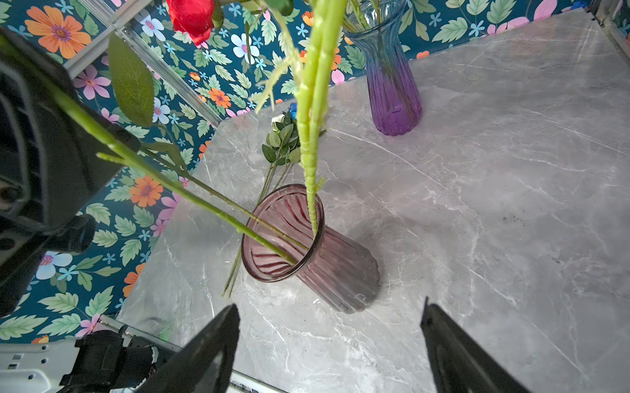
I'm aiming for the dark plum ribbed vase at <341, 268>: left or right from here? right
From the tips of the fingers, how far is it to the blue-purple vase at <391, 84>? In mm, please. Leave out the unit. 406
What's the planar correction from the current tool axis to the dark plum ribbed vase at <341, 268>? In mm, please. 16 to the right, then 112 down
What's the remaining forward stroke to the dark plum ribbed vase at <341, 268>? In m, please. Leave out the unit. 0.135
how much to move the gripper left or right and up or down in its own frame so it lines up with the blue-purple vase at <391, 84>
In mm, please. 119 to the right, then 66 up
